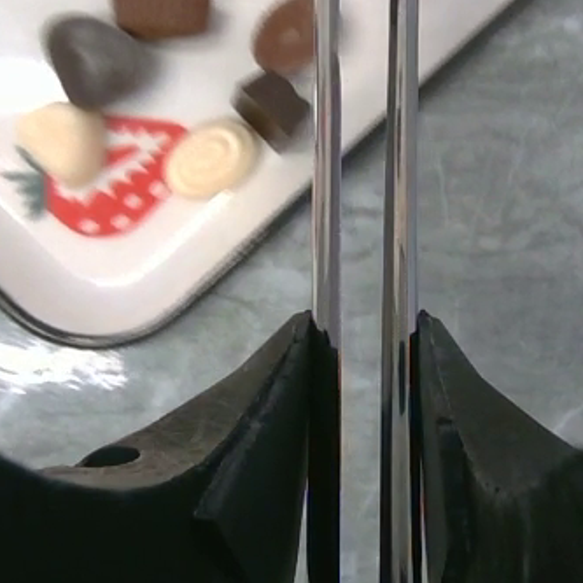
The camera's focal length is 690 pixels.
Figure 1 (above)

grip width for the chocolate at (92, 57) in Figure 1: 1.1 inches
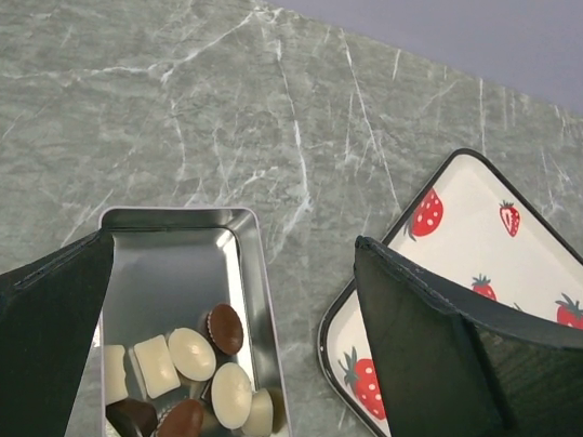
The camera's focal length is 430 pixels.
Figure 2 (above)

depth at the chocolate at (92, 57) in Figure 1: 9.4 inches
